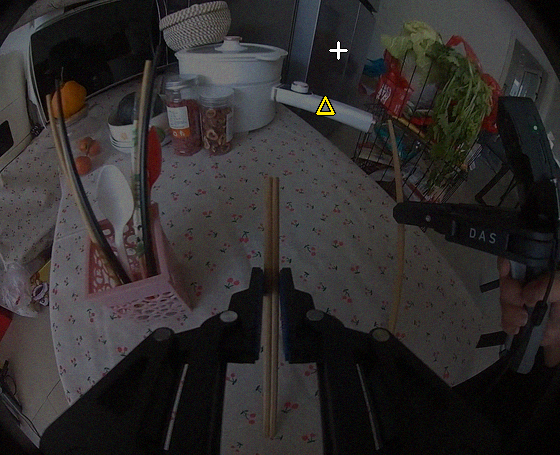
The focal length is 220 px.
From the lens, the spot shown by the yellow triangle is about 0.36 metres away.
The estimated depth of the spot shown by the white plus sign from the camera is 0.59 metres.
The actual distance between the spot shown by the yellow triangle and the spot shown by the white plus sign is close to 0.50 metres.
